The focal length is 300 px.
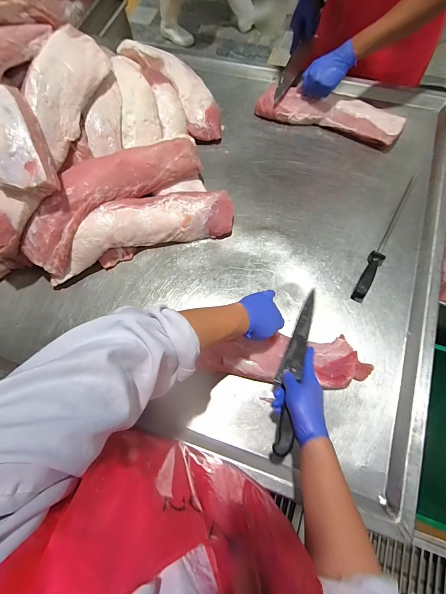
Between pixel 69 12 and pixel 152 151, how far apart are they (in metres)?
1.248

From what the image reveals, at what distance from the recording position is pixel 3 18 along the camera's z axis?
0.614 meters

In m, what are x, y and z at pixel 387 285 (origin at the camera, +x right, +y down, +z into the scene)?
(0.389, -0.028, 0.723)

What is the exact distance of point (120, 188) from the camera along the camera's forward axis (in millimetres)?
732

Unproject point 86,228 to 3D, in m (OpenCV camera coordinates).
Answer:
(-0.320, -0.161, 0.707)

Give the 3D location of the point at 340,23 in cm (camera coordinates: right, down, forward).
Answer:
(34.5, -80.5, 88.6)

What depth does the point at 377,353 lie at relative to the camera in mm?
680

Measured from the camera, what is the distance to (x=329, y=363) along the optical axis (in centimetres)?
64.8

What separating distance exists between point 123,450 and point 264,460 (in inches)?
13.53

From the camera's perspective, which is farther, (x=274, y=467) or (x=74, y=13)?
(x=74, y=13)

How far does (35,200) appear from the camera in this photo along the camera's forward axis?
2.173ft

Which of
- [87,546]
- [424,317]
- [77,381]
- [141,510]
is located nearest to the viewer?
[87,546]

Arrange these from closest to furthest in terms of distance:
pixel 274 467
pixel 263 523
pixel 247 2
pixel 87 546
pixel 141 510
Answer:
1. pixel 87 546
2. pixel 141 510
3. pixel 263 523
4. pixel 274 467
5. pixel 247 2

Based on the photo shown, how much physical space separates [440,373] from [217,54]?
8.040 feet

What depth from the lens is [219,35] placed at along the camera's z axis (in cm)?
222.7

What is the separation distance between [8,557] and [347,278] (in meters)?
0.737

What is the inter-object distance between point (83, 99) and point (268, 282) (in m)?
0.612

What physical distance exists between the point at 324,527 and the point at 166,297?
0.533 m

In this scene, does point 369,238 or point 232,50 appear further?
point 232,50

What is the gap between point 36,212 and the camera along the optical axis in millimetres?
664

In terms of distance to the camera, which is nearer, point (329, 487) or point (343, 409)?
point (329, 487)

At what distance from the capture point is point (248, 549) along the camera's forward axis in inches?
11.80

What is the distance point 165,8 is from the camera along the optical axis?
1.994 meters
